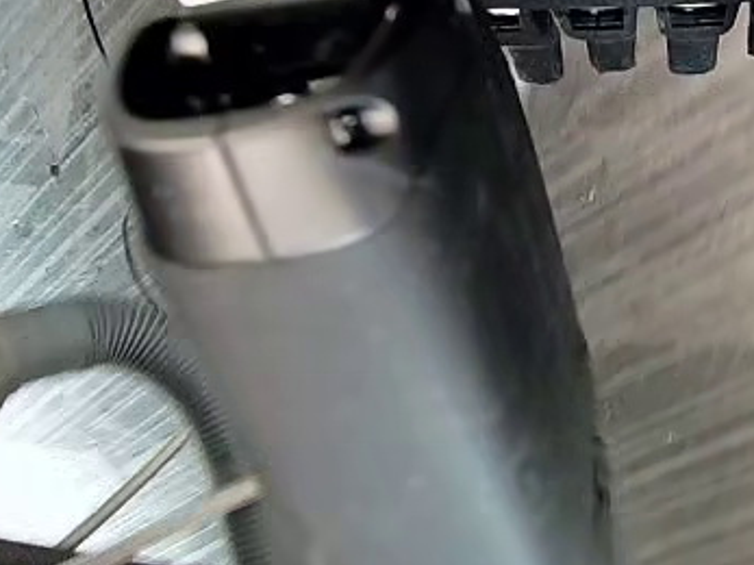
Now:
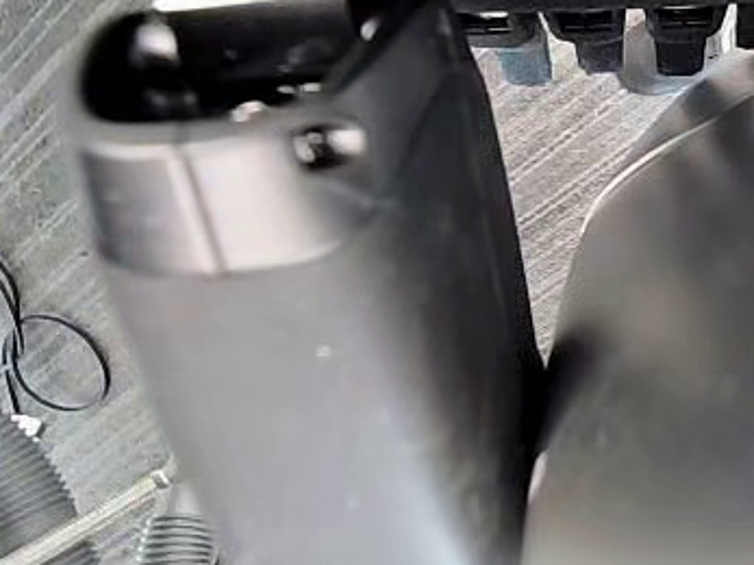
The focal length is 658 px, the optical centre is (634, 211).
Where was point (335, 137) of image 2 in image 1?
moved
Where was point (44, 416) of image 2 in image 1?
hidden
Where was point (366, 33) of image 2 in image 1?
on the gripper
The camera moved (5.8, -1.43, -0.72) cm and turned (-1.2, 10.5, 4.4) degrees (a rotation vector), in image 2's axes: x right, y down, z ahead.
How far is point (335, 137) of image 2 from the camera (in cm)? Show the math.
Match in image 1: it moved, so can't triangulate
Estimated depth: about 4.7 cm
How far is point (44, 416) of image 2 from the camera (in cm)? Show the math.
Match in image 1: hidden, so can't triangulate
Estimated depth: about 86.0 cm
